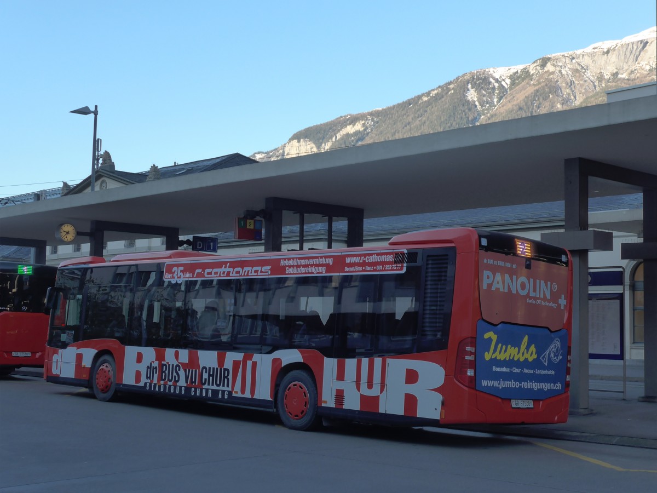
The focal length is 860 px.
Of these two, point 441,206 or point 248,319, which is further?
point 441,206

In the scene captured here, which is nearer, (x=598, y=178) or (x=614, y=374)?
(x=598, y=178)

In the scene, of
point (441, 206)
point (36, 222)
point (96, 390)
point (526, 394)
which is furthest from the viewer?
point (36, 222)

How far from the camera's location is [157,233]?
28.5 meters

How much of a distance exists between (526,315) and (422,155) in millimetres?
4547

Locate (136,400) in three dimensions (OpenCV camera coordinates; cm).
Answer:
(-404, 322, 1798)

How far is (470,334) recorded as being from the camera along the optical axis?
1131 cm

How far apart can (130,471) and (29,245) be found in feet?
85.9

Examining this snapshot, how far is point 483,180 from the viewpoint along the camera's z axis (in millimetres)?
18141

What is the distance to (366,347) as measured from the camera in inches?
490

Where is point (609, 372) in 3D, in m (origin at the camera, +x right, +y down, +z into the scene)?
(9.81, 4.38, 29.91)

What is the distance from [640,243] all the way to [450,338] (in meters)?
7.73

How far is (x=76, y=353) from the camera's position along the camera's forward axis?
58.7 feet

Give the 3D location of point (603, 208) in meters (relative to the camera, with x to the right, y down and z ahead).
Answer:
(11.21, -1.53, 34.94)

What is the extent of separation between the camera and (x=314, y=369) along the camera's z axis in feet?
43.1

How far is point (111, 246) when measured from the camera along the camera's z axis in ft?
191

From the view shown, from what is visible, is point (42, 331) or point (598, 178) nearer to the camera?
point (598, 178)

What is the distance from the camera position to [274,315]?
45.9 feet

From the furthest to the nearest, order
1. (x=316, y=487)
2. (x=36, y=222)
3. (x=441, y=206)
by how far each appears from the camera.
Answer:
(x=36, y=222) → (x=441, y=206) → (x=316, y=487)

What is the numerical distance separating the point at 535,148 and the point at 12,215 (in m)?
17.6

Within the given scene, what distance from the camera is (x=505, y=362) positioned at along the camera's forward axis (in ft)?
38.6

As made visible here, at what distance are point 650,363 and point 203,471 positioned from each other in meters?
11.9

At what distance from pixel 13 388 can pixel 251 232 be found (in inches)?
267
